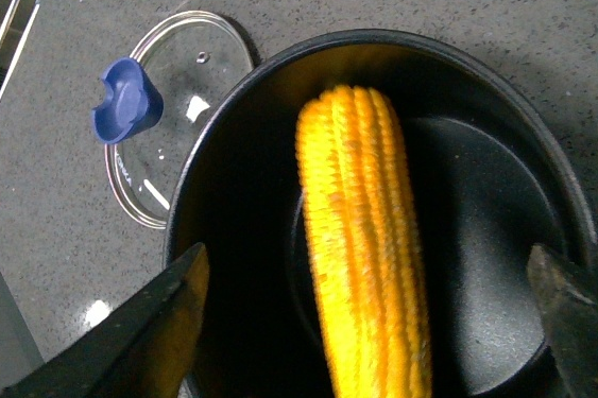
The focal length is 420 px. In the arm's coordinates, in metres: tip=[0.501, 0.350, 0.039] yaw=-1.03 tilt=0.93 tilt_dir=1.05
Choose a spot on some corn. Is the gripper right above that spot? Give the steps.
Corn: pixel (360, 214)
Going straight down, the gripper lands at: (478, 262)
Error right in the picture ≈ -0.034 m
Error up in the picture ≈ 0.018 m
Picture right, in the arm's axes = (cos(yaw), sin(yaw)) = (cos(-1.03), sin(-1.03)) = (0.515, -0.857)
Picture up, in the arm's axes = (-sin(yaw), cos(yaw)) = (0.857, 0.515)
Move = error right · picture right + error up · picture up = -0.034 · (0.515, -0.857) + 0.018 · (0.857, 0.515) = (-0.002, 0.038) m
Goal = tip + move = (0.501, 0.350) + (-0.002, 0.038) = (0.499, 0.388) m
Distance to move = √((-0.002)² + 0.038²) = 0.038 m
Lined up (within 0.02 m)? 0.038 ≥ 0.02, so no
